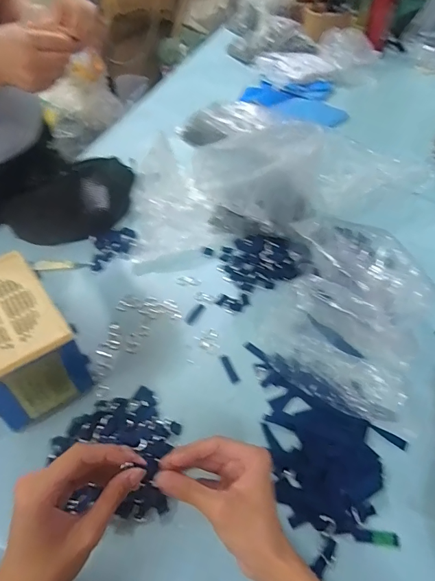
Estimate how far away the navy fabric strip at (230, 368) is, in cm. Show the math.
Edges: (222, 355), (236, 383)
Real size: about 4.4 cm
Apparent size = sqrt((236 - 222)^2 + (383 - 355)^2) = 31 px
Focal length: about 400 px
Depth = focal length * real size / apparent size = 400 * 4.4 / 31 = 56.8 cm
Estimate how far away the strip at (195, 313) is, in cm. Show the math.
Edges: (203, 304), (187, 324)
Real size: about 4.0 cm
Apparent size = sqrt((203 - 187)^2 + (324 - 304)^2) = 26 px
Depth = focal length * real size / apparent size = 400 * 4.0 / 26 = 61.5 cm
